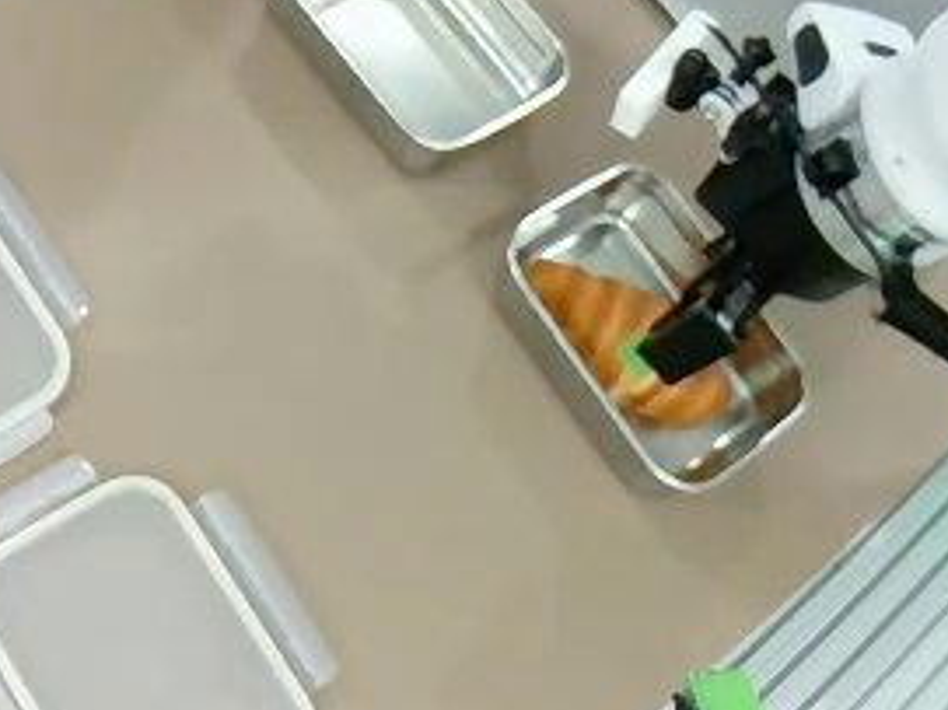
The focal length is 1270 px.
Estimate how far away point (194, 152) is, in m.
0.755
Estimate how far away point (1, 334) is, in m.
0.695
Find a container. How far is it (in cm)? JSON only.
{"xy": [407, 15], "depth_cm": 81.6}
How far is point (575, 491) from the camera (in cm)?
73.0
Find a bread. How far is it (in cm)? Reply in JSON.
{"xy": [603, 313], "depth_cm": 72.9}
